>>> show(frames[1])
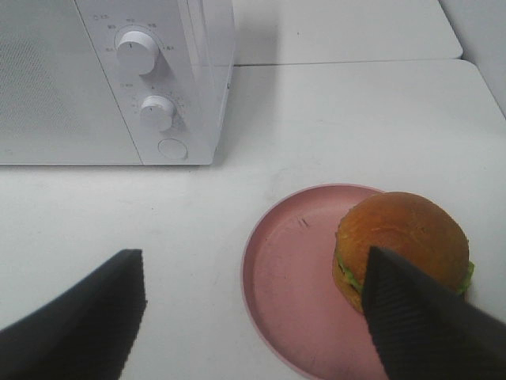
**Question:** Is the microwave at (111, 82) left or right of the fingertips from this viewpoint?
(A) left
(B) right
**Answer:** (A) left

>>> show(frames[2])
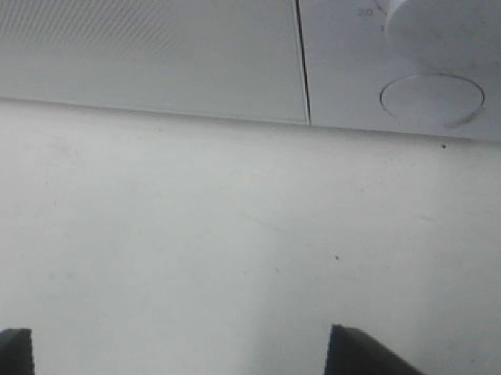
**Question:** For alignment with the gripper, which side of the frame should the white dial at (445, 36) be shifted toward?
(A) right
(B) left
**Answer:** (B) left

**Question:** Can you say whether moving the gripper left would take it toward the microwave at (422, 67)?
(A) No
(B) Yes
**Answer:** (A) No

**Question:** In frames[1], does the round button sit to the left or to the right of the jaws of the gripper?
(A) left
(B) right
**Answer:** (A) left

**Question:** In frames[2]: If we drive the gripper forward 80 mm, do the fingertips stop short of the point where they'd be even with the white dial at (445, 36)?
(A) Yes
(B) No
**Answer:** (B) No

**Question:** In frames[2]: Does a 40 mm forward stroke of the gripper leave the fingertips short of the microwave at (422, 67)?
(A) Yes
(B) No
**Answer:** (A) Yes

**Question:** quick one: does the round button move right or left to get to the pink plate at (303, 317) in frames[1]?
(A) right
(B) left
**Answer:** (A) right

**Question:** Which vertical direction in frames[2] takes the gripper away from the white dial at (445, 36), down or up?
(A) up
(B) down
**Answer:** (B) down

